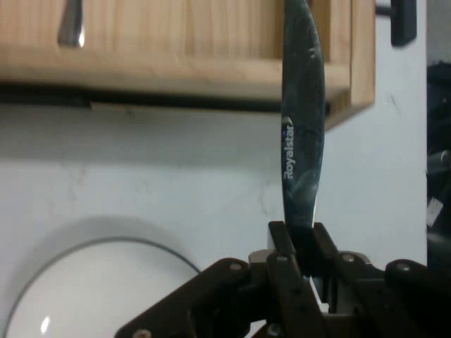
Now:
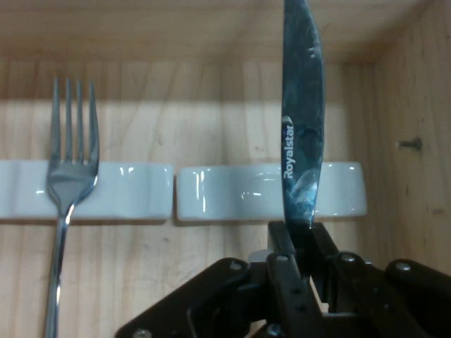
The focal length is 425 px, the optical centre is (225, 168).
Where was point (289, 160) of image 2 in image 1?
moved
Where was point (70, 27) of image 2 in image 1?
out of view
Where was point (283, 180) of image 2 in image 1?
moved
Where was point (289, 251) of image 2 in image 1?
on the gripper
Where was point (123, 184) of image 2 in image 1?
out of view
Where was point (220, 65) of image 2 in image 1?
out of view
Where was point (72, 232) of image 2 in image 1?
out of view
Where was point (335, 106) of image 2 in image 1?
out of view
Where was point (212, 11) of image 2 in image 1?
out of view
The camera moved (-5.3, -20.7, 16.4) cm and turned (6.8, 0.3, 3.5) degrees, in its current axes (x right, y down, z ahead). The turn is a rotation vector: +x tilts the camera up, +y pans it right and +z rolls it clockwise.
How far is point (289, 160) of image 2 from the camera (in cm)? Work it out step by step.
Match in image 1: it moved, so can't triangulate
Depth by eye ≈ 17.3 cm
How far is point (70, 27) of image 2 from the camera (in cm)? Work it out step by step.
Match in image 1: out of view, so can't triangulate
Depth by eye ≈ 23.7 cm
